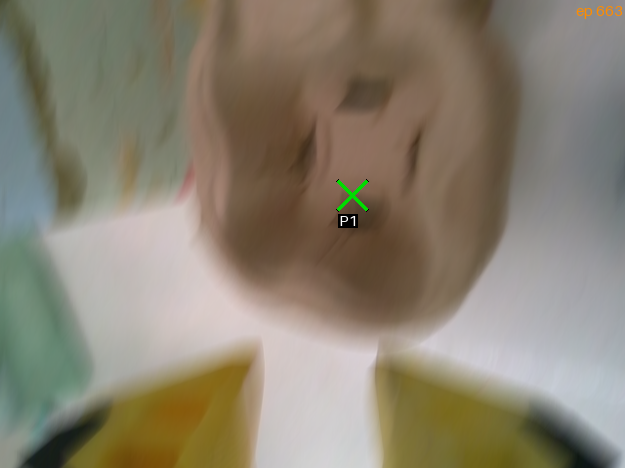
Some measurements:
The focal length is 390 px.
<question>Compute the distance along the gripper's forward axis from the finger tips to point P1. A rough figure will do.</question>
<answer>8 centimeters.</answer>
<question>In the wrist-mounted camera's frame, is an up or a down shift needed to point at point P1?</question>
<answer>Up.</answer>
